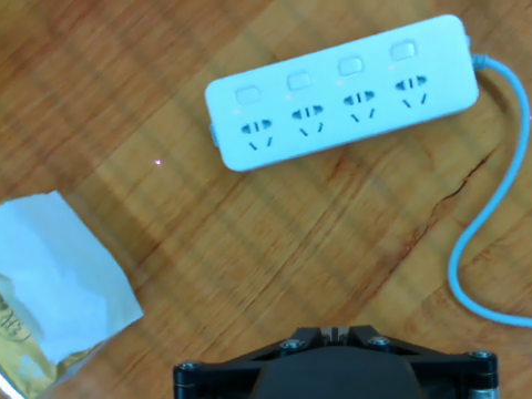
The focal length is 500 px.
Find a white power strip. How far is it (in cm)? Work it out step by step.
Location: (340, 94)
Endpoints: (212, 131), (470, 58)
Span in pixels = sqrt((470 - 212)^2 + (131 - 58)^2) = 268 px
Physical span: about 21.0 cm
Distance = focal length * physical span / span in pixels = 500 * 21.0 / 268 = 39.2 cm
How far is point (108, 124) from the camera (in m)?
0.431
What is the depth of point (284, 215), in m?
0.433
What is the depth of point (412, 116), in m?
0.396
